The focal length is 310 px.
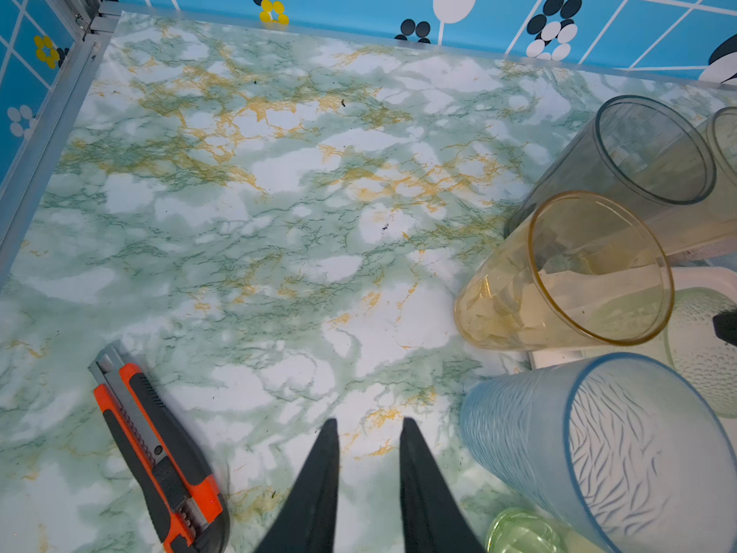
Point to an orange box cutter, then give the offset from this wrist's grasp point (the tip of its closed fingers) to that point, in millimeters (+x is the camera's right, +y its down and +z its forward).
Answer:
[155,445], offset (-150, 67, 131)

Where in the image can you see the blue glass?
(599, 454)

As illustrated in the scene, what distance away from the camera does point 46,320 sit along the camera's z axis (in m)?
0.25

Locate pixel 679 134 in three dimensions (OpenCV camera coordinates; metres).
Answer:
(0.221, -0.094, 0.213)

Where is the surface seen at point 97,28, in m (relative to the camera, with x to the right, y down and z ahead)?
(-0.334, -0.286, 0.363)

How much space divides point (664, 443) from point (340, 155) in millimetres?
324

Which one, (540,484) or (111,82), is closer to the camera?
(540,484)

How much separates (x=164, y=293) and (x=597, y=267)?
33.6 cm

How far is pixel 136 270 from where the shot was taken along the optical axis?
27.1 centimetres

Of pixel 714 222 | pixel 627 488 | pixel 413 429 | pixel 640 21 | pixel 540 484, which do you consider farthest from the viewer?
pixel 640 21

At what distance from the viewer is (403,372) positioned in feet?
0.90

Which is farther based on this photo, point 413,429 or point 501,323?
point 501,323

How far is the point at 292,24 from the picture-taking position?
1.335 ft

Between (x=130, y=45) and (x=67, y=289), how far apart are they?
27.2cm

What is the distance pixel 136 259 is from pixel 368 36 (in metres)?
0.38

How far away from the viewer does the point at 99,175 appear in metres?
0.29

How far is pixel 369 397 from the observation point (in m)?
0.27

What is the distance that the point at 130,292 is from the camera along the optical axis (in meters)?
0.27

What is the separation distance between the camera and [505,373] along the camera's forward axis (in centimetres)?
28.5
